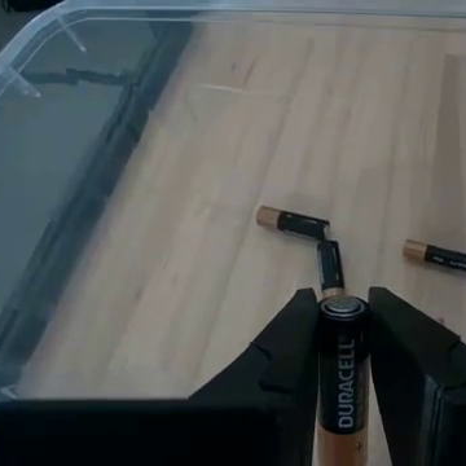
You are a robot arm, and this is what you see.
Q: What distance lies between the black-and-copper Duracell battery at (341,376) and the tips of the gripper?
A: 20 mm.
